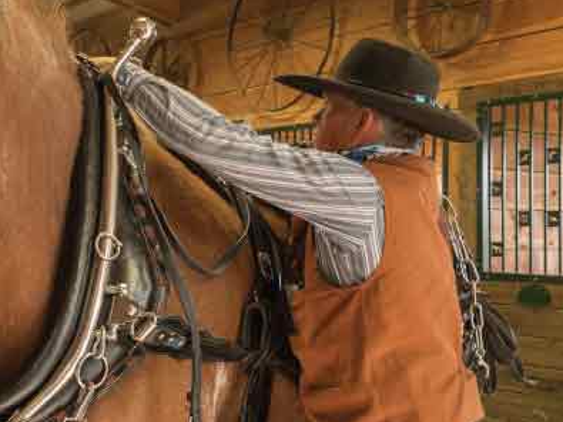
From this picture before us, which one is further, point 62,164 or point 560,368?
point 560,368

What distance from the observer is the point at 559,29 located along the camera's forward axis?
4848 millimetres

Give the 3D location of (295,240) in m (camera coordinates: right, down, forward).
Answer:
(0.03, 0.06, 1.71)

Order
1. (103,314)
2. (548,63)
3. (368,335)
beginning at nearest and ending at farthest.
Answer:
1. (103,314)
2. (368,335)
3. (548,63)

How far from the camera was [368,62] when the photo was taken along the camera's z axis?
169 cm

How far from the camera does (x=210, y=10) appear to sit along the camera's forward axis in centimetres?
735

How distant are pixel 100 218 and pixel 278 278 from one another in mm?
478

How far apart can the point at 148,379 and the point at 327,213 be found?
395 mm

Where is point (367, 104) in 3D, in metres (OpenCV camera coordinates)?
(0.17, -0.22, 1.67)

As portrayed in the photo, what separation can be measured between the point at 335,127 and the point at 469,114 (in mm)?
3678

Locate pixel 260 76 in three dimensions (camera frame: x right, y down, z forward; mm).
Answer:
(-187, -1158, 6910)

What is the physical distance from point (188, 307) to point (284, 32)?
17.9ft

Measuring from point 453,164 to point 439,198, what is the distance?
3813 millimetres

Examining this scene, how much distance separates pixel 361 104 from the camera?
1696 millimetres

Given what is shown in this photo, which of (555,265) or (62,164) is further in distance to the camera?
(555,265)

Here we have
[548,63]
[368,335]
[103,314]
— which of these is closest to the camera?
[103,314]

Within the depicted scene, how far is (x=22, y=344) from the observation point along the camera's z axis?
119cm

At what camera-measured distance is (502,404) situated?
525cm

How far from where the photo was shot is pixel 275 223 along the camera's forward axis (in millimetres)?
1894

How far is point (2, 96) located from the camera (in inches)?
44.8

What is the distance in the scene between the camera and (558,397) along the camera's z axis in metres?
5.01

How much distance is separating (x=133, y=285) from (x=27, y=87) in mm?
349

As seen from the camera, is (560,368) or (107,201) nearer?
(107,201)
